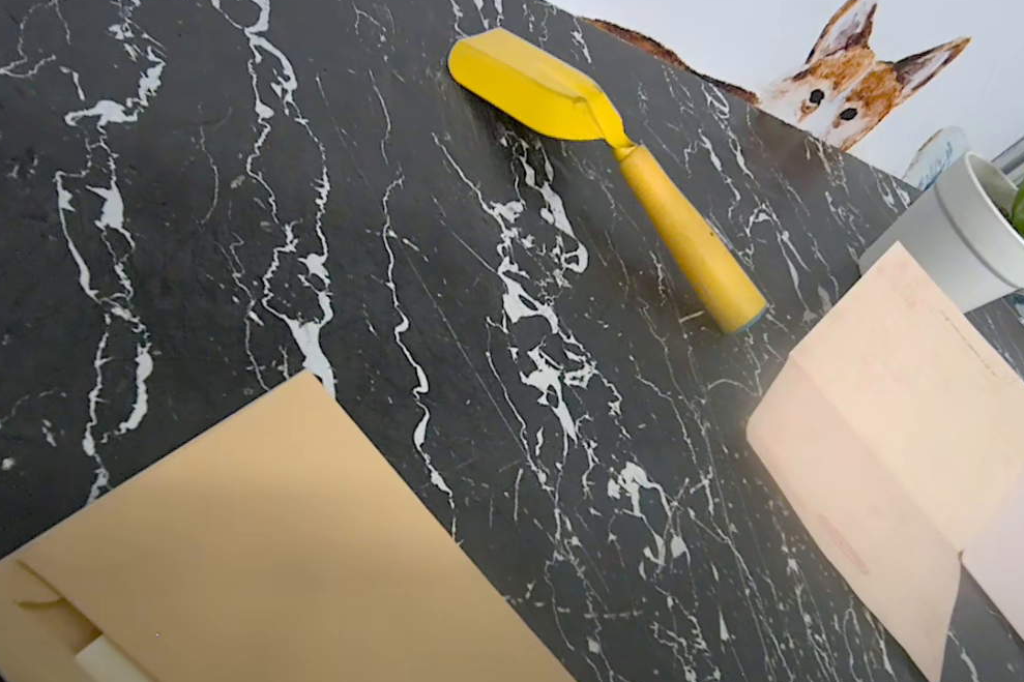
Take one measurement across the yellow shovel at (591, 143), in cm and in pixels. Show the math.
True size ≈ 19.3 cm
Edge pixels: (476, 35), (764, 306)
Size in pixels = √((764 - 476)² + (306 - 35)²) = 395 px
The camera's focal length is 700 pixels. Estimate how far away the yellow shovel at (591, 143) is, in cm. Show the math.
Distance = focal length · true size / size in pixels = 700 · 19.3 / 395 = 34.2 cm
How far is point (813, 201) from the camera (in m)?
0.516
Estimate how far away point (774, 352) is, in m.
0.384
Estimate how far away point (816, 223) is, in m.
0.499
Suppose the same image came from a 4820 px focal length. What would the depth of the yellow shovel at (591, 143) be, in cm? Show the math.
Distance = focal length · true size / size in pixels = 4820 · 19.3 / 395 = 235.5 cm
